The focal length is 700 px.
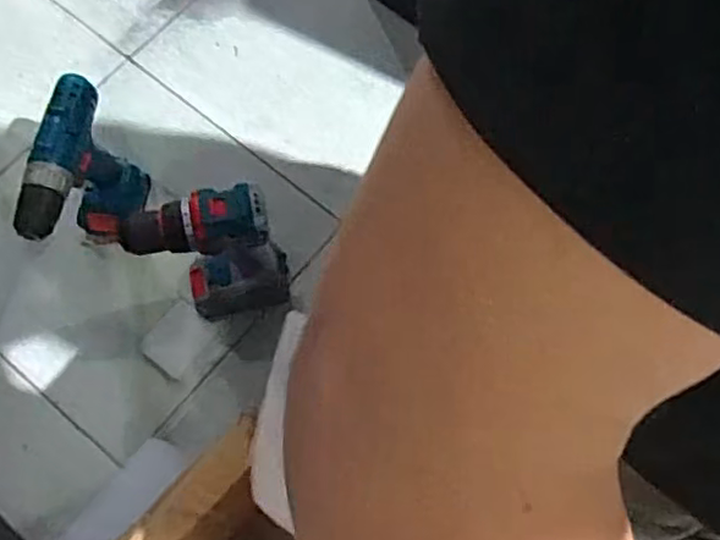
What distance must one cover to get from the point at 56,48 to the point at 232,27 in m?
0.253

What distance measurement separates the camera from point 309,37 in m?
1.024

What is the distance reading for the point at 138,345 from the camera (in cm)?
87.2

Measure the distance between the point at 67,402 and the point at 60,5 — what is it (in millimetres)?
585

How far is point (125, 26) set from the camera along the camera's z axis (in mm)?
1022

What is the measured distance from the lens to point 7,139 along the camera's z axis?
97.1 cm

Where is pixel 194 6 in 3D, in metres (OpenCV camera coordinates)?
(-0.246, -0.391, 1.038)

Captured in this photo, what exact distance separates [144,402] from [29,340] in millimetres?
167

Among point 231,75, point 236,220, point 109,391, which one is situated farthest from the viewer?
point 231,75

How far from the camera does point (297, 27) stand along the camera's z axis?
102.9 centimetres

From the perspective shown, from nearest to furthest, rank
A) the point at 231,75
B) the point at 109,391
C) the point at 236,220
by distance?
the point at 236,220
the point at 109,391
the point at 231,75

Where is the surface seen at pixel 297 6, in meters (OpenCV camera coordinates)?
(-0.093, -0.390, 1.034)

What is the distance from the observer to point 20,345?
2.854 feet

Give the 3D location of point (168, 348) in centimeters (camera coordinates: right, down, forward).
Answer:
(-23.6, 9.7, 86.9)

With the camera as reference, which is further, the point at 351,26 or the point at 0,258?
the point at 351,26

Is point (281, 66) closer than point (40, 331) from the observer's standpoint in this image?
No

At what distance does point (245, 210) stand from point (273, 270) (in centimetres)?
15.3

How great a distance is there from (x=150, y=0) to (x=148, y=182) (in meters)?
0.313

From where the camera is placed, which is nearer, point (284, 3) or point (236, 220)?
point (236, 220)

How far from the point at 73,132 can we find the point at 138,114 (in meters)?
0.245

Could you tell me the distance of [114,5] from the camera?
3.381 ft

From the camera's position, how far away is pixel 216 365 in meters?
0.864

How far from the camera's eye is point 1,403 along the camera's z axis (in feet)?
2.779
